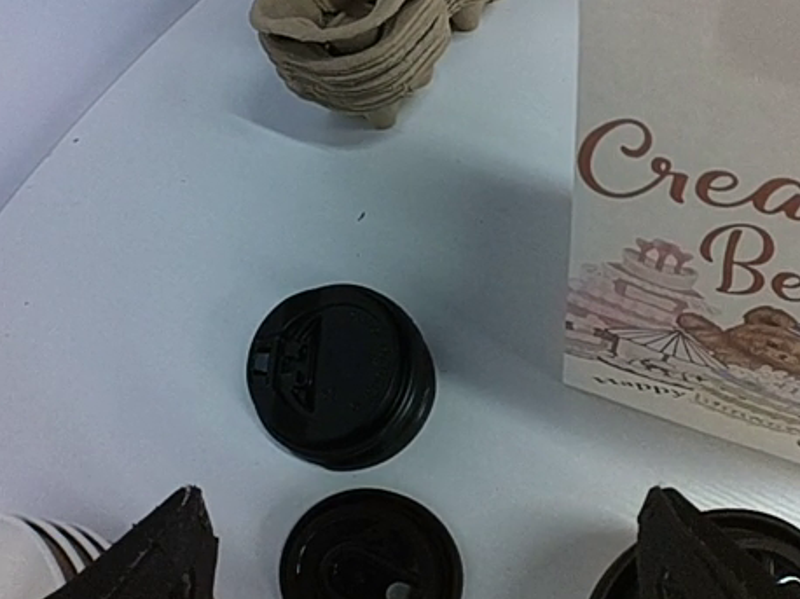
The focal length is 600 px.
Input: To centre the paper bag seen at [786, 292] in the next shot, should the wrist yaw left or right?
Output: right
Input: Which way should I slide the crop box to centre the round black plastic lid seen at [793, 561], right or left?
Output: right
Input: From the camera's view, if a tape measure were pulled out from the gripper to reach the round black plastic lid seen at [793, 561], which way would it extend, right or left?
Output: right
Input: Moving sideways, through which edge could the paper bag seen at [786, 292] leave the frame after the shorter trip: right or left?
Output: right
